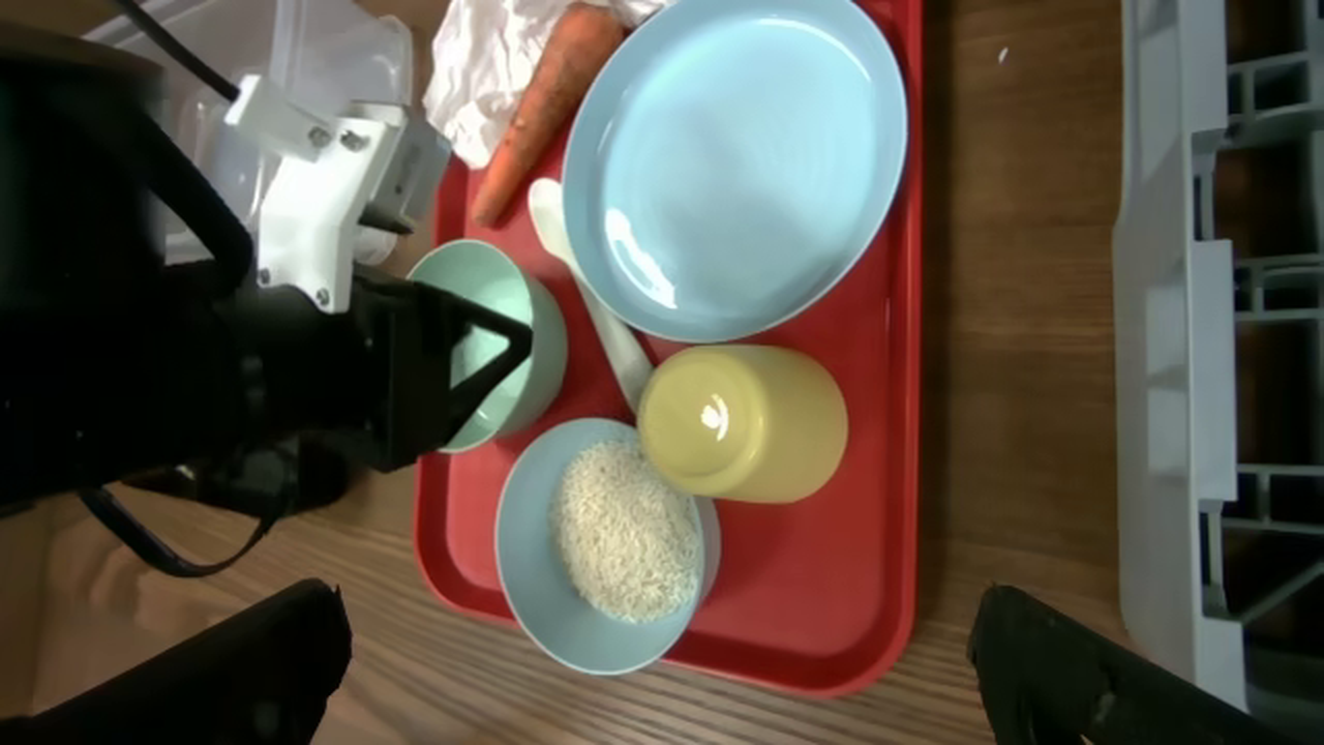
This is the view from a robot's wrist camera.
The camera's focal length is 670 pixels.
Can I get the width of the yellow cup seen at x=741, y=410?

5.9 cm

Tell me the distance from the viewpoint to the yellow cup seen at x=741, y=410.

24.4 cm

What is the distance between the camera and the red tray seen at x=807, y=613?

31.1 cm

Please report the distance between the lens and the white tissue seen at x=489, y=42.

41.2 cm

